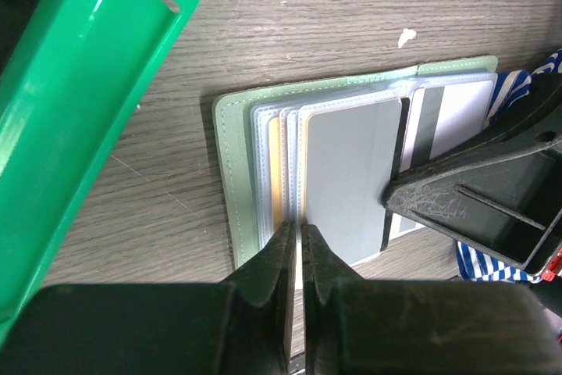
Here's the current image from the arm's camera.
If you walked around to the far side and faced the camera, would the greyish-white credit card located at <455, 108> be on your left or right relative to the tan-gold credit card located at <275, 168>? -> left
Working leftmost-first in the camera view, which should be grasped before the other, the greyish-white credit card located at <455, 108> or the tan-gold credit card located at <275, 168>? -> the tan-gold credit card
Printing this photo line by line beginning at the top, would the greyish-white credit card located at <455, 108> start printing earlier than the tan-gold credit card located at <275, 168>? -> yes
